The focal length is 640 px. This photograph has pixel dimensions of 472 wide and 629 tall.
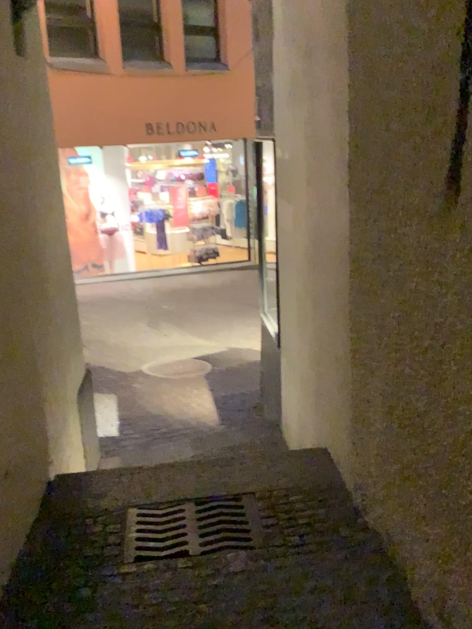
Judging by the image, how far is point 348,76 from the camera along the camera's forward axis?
7.42 feet

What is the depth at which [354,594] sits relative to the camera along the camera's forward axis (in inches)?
80.4

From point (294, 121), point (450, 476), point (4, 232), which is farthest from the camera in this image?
point (294, 121)

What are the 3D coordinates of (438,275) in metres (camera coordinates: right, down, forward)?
(0.49, -0.10, 1.57)

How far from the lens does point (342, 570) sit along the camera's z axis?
216 cm

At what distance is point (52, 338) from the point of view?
3.06 meters

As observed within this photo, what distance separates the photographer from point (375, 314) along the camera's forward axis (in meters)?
2.18

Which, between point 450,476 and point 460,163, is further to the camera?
point 450,476

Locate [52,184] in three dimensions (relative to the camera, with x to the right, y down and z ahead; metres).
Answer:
(-0.96, -0.68, 3.35)

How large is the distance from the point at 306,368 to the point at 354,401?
0.88 metres

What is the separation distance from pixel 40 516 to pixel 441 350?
177 cm

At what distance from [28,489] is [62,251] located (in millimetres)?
1395

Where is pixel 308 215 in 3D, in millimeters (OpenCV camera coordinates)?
(353, -481, 3097)

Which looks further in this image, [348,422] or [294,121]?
[294,121]

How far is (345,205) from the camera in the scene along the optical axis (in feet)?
8.42

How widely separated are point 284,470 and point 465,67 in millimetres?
1992

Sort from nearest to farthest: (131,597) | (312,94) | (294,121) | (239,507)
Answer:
(131,597) < (239,507) < (312,94) < (294,121)

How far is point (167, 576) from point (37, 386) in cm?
100

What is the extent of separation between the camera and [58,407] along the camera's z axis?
309cm

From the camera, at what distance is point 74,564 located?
2237mm

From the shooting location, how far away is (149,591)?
2105 mm

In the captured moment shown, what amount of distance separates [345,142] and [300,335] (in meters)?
1.31
